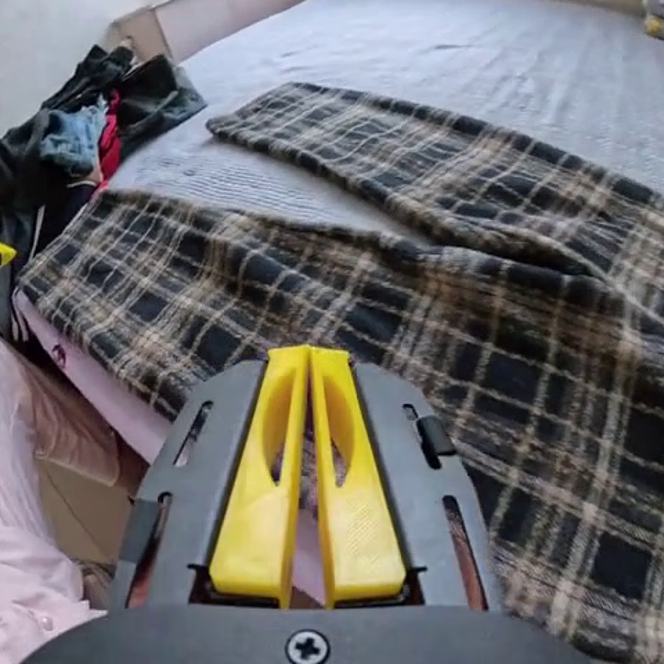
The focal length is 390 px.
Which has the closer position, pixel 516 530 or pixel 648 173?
pixel 516 530

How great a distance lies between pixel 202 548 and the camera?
2.37 inches

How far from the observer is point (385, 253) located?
371mm

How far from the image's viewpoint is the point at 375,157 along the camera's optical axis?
0.500 metres

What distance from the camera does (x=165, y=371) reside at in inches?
13.58

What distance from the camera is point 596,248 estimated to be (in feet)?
1.042

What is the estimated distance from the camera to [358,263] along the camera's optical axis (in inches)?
14.79

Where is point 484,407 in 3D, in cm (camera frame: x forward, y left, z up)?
(27.3, -11.4, -5.5)

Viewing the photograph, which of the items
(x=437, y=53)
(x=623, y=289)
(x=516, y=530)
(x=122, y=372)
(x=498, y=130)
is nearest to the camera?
(x=516, y=530)

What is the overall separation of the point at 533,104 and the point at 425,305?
52.4 centimetres

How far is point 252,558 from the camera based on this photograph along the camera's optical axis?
6.0 cm

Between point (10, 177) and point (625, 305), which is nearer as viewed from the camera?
point (625, 305)

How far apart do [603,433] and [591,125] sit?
0.547m

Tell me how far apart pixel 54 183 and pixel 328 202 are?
1.678ft

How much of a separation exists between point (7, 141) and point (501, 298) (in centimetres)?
84.9

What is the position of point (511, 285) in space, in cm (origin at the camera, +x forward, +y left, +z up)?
(29.8, -14.6, 3.9)

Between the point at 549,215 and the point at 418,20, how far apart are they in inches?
43.25

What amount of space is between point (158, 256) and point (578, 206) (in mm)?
510

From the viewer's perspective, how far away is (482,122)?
49.9 centimetres

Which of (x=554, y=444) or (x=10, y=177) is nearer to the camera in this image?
(x=554, y=444)

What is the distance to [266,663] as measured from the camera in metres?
0.040

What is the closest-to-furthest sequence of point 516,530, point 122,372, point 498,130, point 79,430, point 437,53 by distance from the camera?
point 516,530
point 122,372
point 498,130
point 79,430
point 437,53

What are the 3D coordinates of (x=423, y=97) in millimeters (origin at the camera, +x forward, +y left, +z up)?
(635, -171, 431)
